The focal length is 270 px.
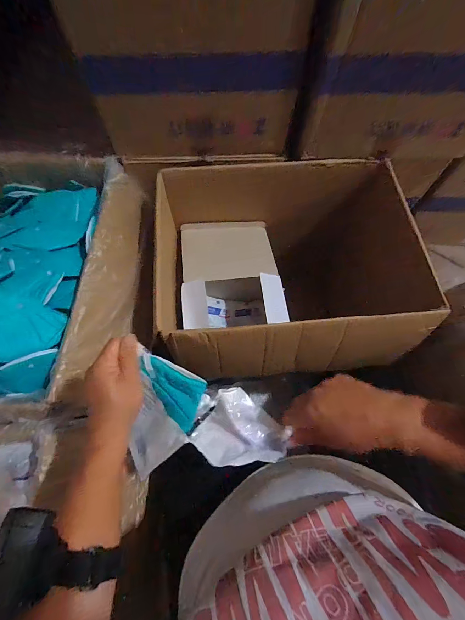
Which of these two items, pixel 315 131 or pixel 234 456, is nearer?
pixel 234 456

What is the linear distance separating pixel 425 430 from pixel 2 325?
60.6 centimetres

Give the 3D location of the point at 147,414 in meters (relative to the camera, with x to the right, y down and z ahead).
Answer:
(-0.106, 0.131, 0.339)

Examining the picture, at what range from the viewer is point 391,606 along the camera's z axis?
0.563 ft

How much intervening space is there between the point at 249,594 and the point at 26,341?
0.493 metres

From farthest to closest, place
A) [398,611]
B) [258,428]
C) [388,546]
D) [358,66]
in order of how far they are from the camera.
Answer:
[358,66] → [258,428] → [388,546] → [398,611]

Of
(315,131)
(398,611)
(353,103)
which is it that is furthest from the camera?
(315,131)

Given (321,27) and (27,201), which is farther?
(27,201)

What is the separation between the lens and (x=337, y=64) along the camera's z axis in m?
0.498

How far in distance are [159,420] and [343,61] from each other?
671mm

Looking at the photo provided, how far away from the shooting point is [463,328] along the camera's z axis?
0.520m

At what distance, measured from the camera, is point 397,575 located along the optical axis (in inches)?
7.13

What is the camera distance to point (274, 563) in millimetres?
217

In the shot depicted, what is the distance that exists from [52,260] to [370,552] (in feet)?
2.135

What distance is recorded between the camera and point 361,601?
0.179 m

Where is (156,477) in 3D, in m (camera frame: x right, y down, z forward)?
(-0.142, 0.315, 0.511)

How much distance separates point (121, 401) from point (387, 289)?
646mm

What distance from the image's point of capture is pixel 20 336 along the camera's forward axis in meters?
0.473

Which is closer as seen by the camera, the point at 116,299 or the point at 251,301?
the point at 116,299

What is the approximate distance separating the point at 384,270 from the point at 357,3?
490 mm

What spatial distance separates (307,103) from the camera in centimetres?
57.4

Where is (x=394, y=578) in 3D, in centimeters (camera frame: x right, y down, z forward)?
(10.8, 17.9, 18.1)

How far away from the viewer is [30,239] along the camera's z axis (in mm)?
604
